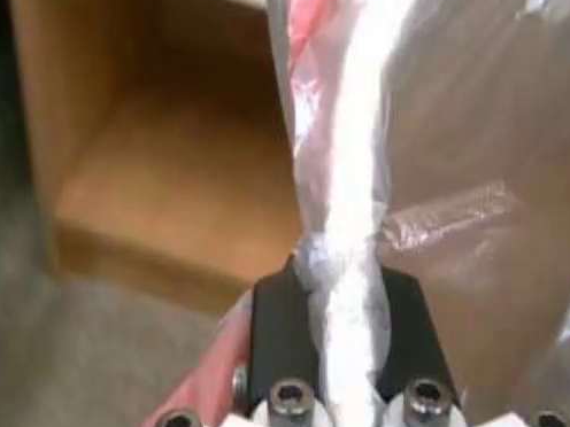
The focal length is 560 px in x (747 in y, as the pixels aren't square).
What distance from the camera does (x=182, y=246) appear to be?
1.809 feet

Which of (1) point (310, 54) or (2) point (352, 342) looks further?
(1) point (310, 54)

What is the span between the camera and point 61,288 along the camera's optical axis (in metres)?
0.571

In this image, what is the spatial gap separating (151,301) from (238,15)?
31.1 centimetres

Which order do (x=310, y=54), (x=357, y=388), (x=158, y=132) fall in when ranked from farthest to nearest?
(x=158, y=132)
(x=310, y=54)
(x=357, y=388)

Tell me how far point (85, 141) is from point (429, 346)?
0.527 metres

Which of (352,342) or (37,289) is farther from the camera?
(37,289)

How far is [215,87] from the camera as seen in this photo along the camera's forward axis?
27.59 inches

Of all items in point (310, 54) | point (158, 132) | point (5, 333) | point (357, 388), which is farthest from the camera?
point (158, 132)

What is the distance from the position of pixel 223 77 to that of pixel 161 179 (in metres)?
0.167

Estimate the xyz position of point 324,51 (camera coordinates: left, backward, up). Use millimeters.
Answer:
(-9, -130, 28)

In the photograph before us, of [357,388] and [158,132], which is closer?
[357,388]

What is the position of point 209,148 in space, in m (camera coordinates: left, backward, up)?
(0.086, -0.635, 0.055)

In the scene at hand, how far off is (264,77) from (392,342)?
0.638 meters

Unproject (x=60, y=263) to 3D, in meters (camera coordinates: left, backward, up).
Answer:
(0.235, -0.577, -0.039)

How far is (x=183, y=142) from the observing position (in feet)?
2.080

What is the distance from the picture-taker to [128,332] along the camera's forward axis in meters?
0.554

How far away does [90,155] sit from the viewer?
23.36 inches

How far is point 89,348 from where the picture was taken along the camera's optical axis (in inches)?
21.16

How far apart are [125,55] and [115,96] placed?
38mm

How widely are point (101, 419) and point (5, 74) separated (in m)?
0.405

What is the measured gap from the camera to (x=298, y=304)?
4.91 inches

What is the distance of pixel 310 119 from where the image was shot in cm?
12.9
